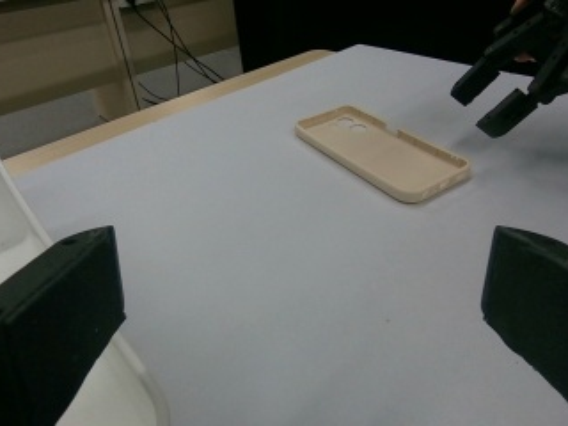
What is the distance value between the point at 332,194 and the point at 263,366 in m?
0.167

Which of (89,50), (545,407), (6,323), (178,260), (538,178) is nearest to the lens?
(6,323)

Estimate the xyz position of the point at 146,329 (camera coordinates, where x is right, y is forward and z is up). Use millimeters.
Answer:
(-81, 224, -69)

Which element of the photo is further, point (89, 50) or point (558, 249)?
point (89, 50)

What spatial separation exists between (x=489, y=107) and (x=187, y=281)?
389 millimetres

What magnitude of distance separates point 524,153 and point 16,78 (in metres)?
1.700

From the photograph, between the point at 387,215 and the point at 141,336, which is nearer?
the point at 141,336

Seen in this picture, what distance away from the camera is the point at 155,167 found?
0.374m

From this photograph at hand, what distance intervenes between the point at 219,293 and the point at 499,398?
0.162 meters

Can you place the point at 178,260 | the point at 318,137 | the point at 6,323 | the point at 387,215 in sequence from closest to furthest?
the point at 6,323, the point at 178,260, the point at 387,215, the point at 318,137

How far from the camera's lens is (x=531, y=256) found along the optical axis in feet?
0.261

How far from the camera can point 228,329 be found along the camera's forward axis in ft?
0.735

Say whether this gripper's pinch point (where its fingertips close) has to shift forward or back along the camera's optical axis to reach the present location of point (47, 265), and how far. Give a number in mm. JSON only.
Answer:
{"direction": "back", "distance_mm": 42}

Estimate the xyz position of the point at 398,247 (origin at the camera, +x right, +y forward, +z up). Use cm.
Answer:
(8.1, 27.6, -2.5)

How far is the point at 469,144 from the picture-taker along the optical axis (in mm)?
386

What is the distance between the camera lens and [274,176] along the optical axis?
13.97 inches

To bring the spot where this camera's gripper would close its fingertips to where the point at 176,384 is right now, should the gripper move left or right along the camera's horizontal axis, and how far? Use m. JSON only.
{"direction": "left", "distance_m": 0.061}

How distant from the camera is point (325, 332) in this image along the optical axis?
0.725 feet

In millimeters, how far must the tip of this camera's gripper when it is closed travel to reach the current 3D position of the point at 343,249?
167

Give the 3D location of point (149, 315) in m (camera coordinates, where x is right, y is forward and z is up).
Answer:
(-0.082, 0.233, -0.063)

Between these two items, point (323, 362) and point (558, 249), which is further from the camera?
point (323, 362)

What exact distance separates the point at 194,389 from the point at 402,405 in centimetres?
10.3

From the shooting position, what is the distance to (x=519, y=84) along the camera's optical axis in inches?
18.92

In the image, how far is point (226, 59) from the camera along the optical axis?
2.183 meters

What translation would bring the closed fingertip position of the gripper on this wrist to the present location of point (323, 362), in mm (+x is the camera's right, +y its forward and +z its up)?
(16, 92, -72)

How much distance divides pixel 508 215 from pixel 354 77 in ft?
1.045

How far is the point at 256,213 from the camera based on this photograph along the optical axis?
31.1 cm
